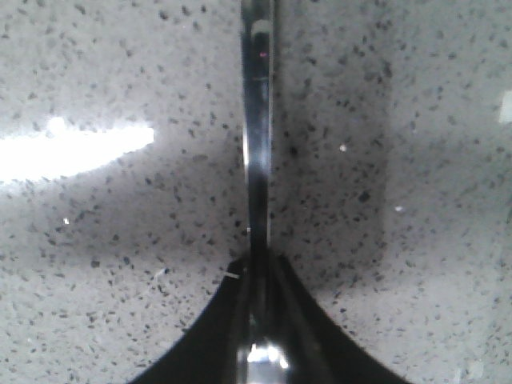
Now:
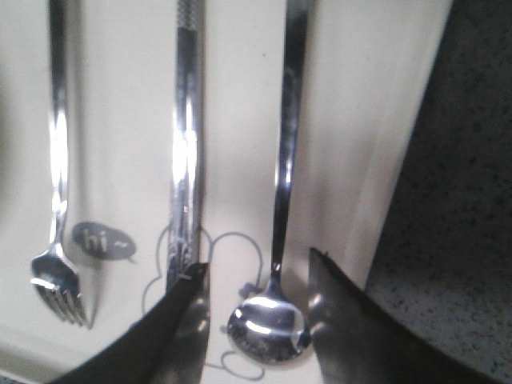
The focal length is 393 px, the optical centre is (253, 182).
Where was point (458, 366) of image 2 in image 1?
on the gripper
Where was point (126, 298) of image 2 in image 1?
out of view
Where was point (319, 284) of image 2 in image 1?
on the gripper
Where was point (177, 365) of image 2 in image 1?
on the gripper
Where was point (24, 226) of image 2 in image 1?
out of view
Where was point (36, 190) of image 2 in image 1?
out of view
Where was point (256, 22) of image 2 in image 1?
out of view
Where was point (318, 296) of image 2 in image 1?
on the gripper
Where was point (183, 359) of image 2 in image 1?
on the gripper
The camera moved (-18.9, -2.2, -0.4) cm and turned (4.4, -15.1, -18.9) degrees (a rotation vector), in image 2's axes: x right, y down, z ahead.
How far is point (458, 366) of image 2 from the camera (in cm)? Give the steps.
In image 1: it moves with the camera, so can't triangulate
Depth by eye ≈ 6.4 cm
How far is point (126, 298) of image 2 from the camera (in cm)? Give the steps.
In image 1: out of view, so can't triangulate
Depth by eye ≈ 19.0 cm
